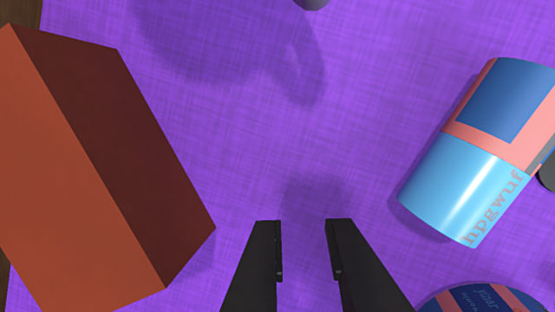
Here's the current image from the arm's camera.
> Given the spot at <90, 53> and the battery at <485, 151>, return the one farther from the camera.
spot at <90, 53>
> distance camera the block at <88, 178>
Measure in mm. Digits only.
100
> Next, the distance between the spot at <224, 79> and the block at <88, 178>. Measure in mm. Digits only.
69
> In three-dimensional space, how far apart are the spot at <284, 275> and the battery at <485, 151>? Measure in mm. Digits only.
103
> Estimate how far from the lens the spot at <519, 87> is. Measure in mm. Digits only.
96
